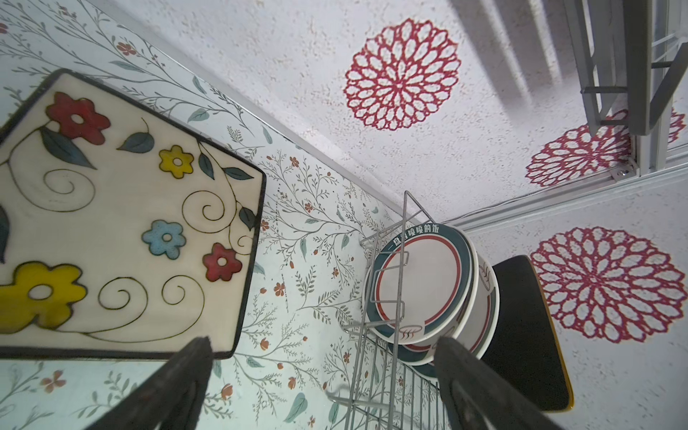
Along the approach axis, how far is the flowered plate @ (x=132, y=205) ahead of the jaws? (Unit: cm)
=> 14.6 cm
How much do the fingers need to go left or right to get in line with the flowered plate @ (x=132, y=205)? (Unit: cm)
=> 17.6 cm to the left
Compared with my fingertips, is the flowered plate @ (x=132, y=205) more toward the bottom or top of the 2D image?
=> top
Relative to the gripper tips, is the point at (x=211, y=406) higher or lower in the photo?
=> lower
